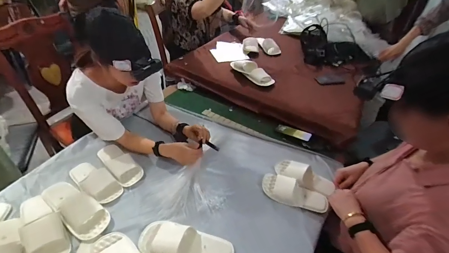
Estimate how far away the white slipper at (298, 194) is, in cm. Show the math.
Edge pixels: (261, 184), (328, 201)
Physical span across the view ≈ 24.2 cm
Span in the image = √((328 − 261)² + (201 − 184)²) = 69 px
Focal length ≈ 260 px
Distance = focal length × physical span ÷ span in the image = 260 × 24.2 ÷ 69 = 91.2 cm
